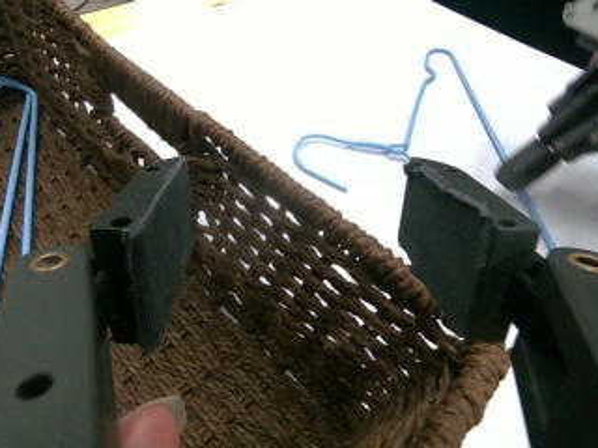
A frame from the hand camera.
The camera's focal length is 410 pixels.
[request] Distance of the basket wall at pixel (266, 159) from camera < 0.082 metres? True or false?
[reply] false
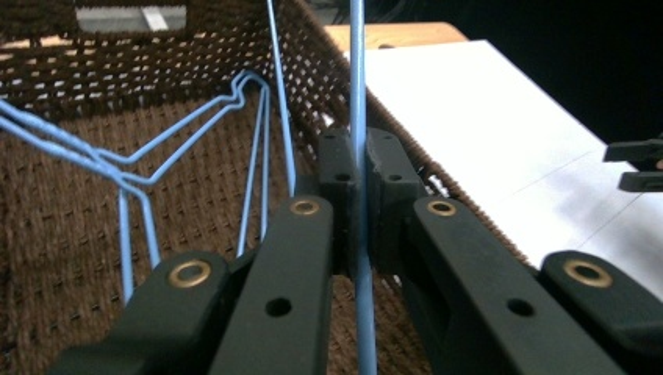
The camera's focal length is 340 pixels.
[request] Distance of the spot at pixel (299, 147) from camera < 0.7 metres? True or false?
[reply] true
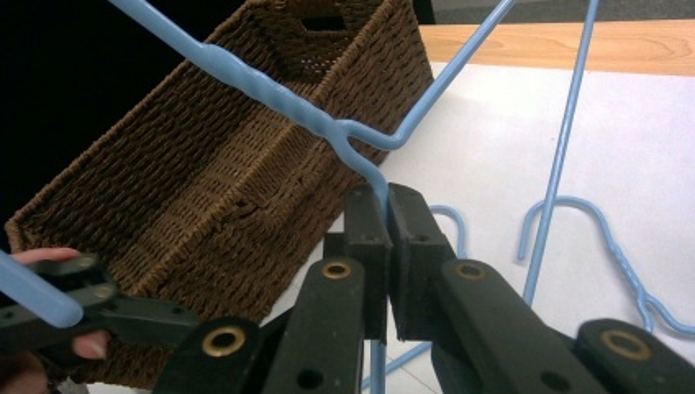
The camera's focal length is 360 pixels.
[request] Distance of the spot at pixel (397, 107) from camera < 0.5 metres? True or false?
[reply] true
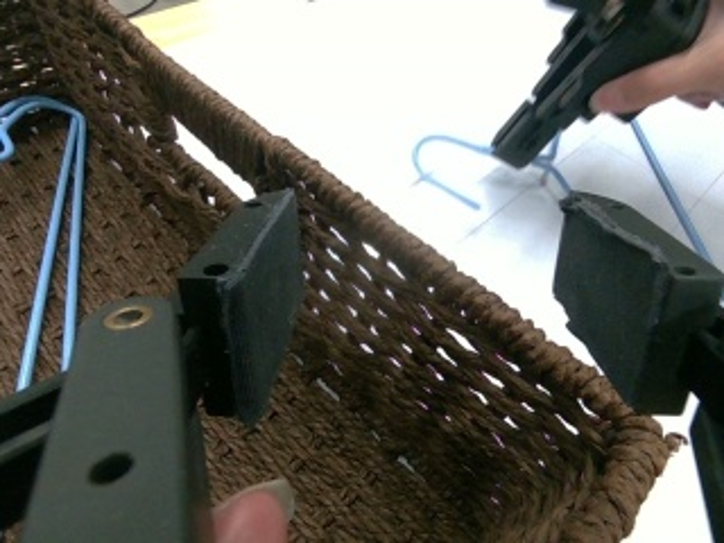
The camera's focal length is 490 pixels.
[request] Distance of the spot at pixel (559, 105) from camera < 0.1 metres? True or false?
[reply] false
